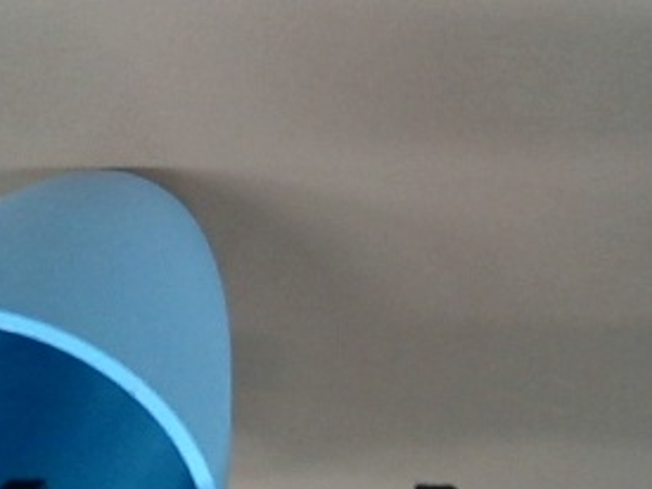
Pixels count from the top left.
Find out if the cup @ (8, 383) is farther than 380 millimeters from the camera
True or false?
false
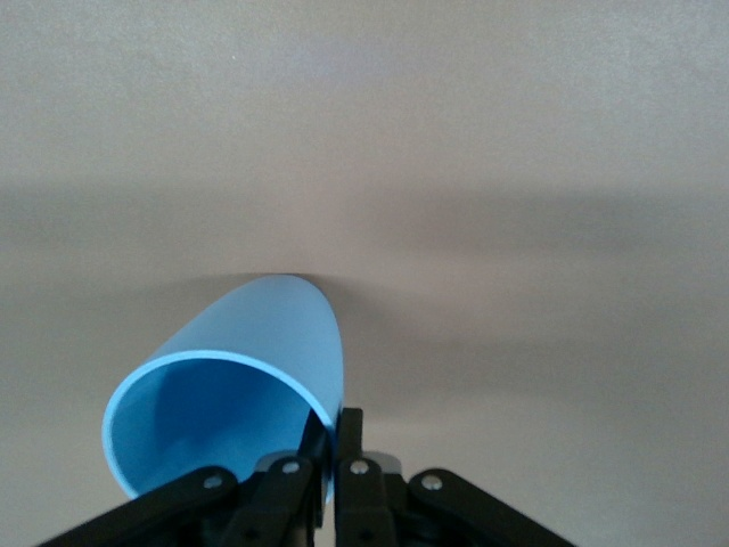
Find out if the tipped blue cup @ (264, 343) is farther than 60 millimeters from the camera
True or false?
true
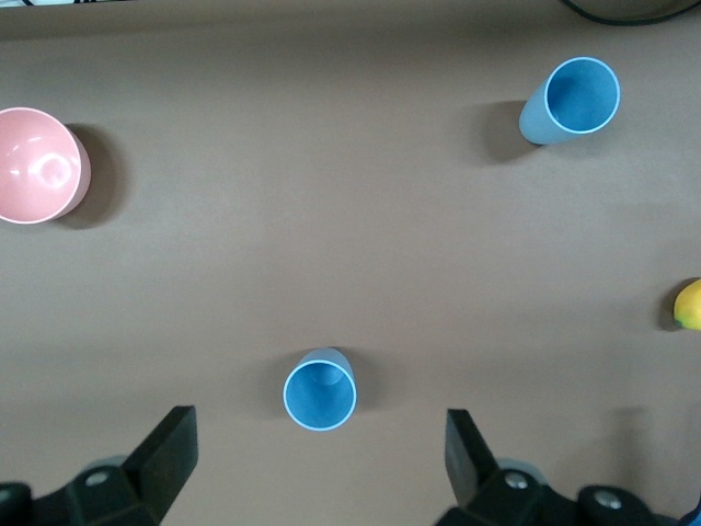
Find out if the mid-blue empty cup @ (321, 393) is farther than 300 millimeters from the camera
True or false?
true
